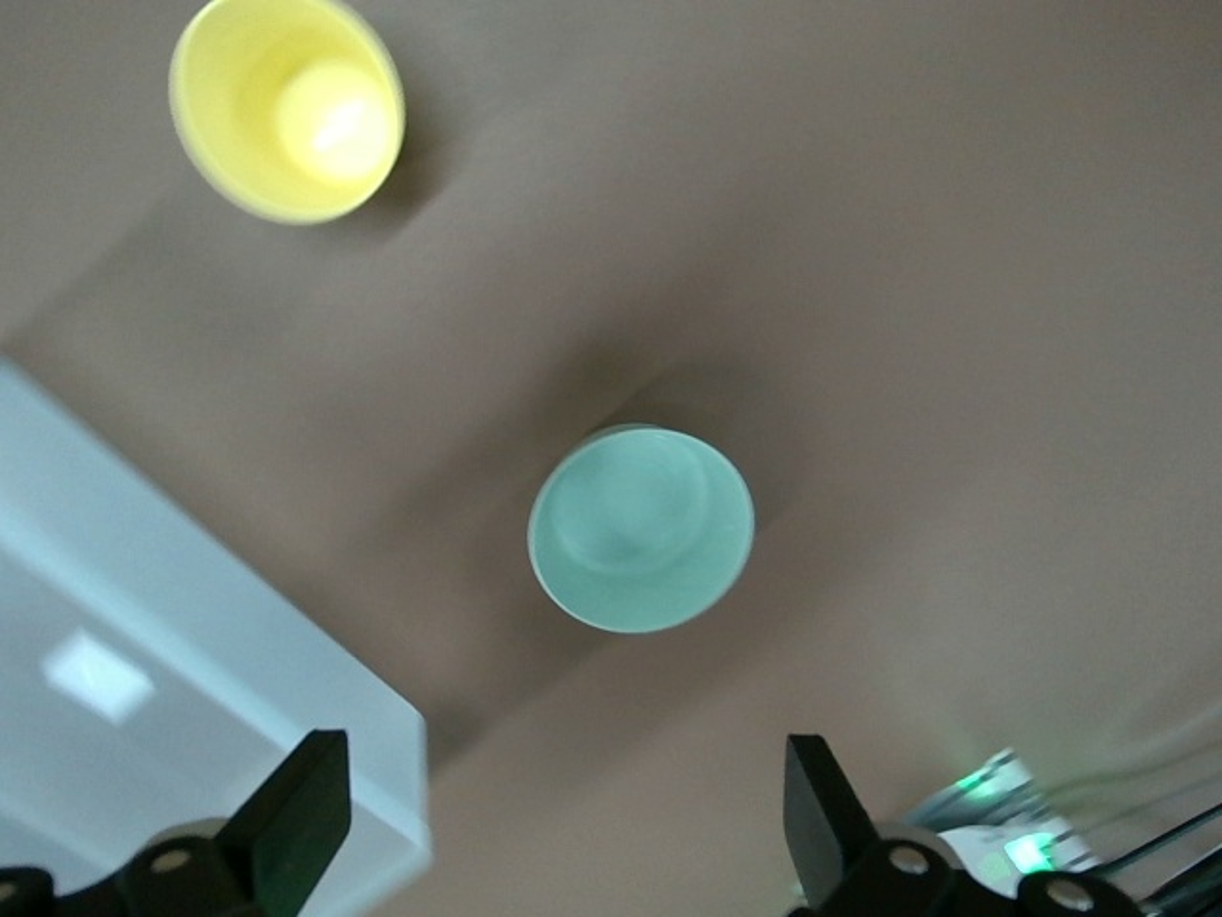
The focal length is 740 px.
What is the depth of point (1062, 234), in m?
0.42
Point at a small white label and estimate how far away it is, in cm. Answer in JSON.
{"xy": [96, 673], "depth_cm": 41.9}
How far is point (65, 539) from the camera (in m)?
0.30
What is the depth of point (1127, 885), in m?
0.66
